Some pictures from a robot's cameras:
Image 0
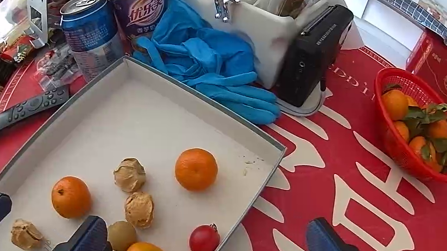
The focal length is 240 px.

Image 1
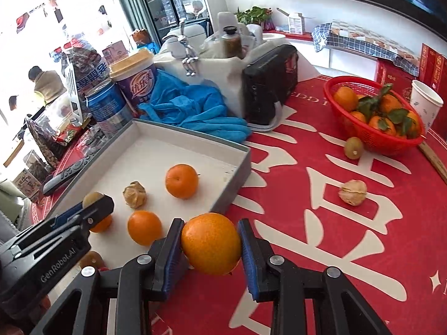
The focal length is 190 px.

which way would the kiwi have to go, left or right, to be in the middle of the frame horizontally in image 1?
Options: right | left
left
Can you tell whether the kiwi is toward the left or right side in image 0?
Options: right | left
left
